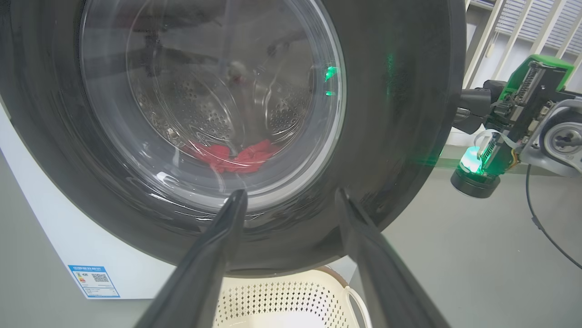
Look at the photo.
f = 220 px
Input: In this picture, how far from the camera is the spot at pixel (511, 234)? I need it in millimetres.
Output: I'd estimate 893 mm.
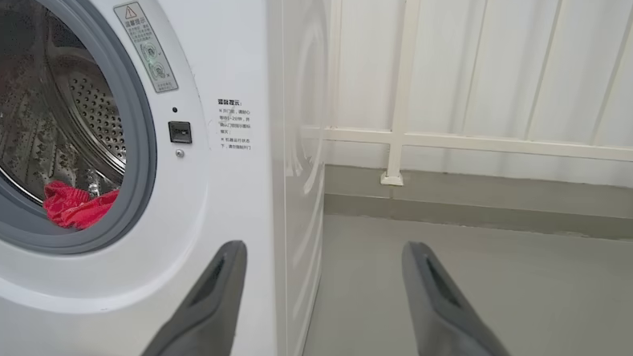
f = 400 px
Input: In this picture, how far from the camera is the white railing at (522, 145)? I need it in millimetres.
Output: I'd estimate 1263 mm.
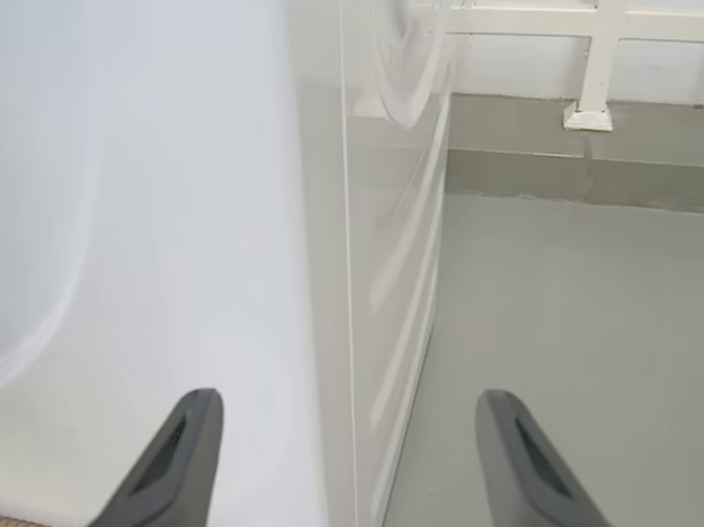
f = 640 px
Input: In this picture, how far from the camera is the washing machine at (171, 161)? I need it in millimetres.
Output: I'd estimate 217 mm.
